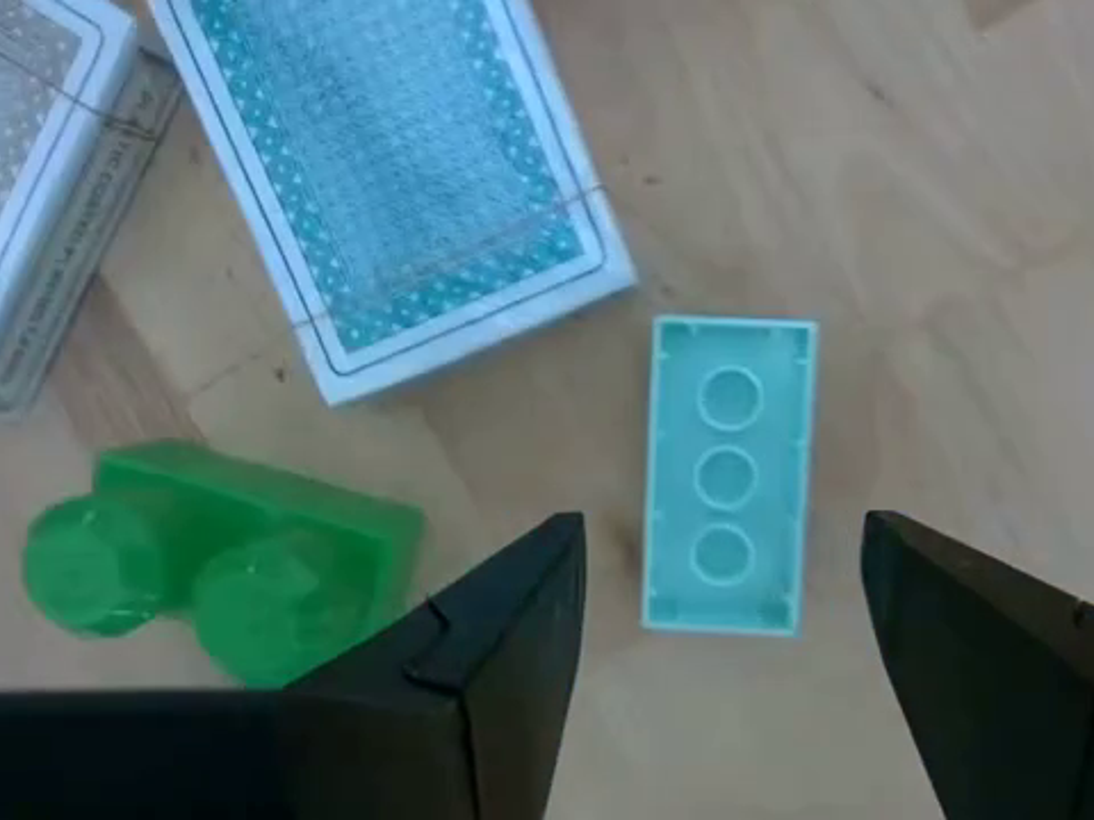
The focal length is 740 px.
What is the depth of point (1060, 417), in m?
0.152
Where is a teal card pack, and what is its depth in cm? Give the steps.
Position in the image: (384, 169)
Edge pixels: (241, 207), (556, 75)
Apparent size = sqrt((556 - 241)**2 + (207 - 75)**2) = 342 px
Physical size ~ 6.5 cm
Distance from the camera = focal length * physical size / apparent size = 740 * 6.5 / 342 = 14.1 cm
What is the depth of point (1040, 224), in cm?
14.8
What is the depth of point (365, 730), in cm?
4.3
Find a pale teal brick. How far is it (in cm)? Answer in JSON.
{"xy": [730, 470], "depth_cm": 13.8}
